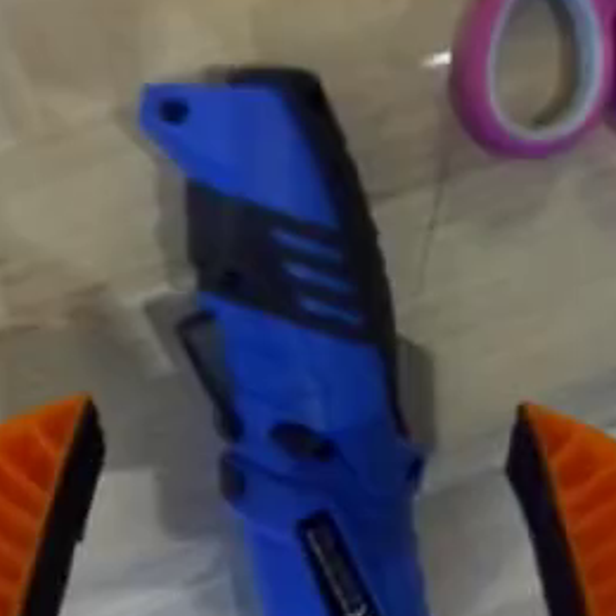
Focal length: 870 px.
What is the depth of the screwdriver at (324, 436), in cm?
22.8
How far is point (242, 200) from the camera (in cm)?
20.1
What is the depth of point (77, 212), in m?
0.234
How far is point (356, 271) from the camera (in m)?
0.209
